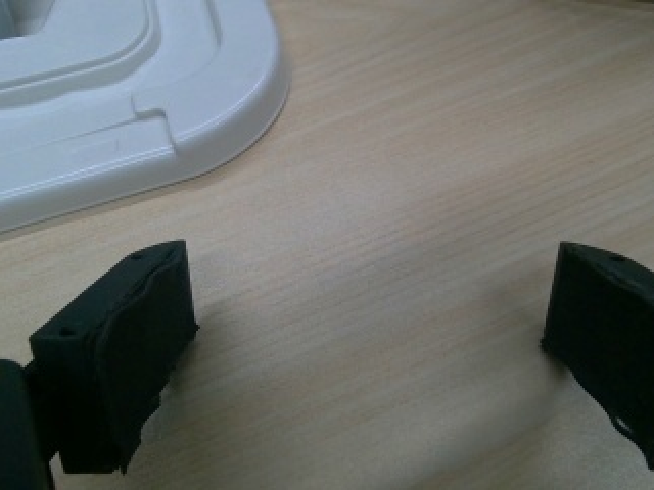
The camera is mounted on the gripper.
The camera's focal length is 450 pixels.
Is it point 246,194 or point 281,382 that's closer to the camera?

Point 281,382.

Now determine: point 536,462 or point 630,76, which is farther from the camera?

Point 630,76.

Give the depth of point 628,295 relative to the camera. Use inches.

2.8 inches.

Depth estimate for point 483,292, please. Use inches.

4.4 inches.

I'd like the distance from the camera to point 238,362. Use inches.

4.1 inches.

